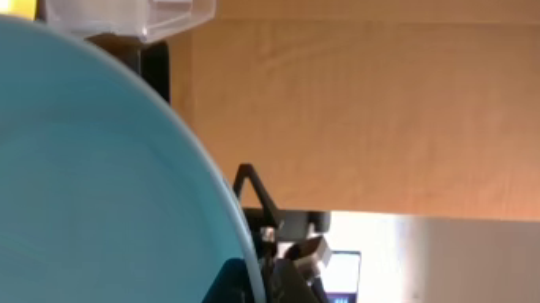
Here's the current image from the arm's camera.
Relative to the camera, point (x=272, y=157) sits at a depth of 1088 millimetres.
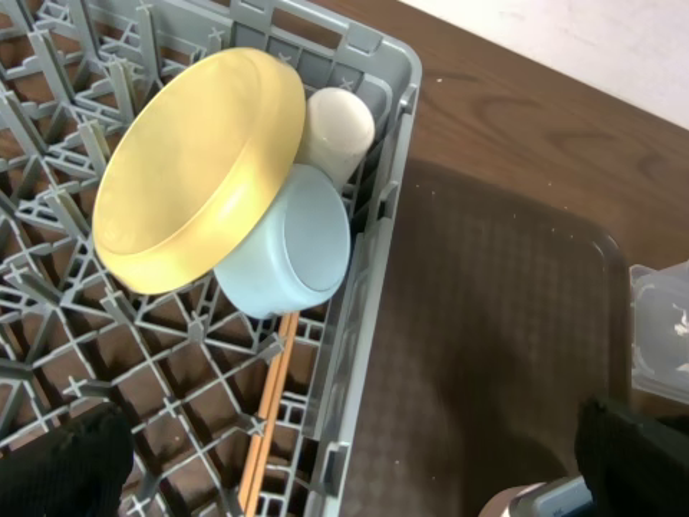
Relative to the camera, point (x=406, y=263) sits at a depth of 445 millimetres.
